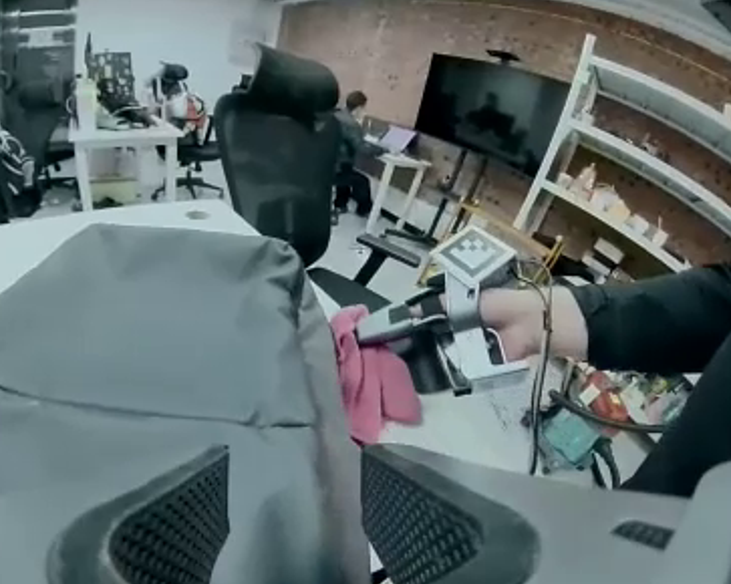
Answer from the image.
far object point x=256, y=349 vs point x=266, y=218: point x=266, y=218
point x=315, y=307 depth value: 30.8 cm
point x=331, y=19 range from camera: 343.9 cm
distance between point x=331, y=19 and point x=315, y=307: 494.2 cm
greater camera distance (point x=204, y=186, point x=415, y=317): point x=204, y=186
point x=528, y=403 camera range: 165.8 cm
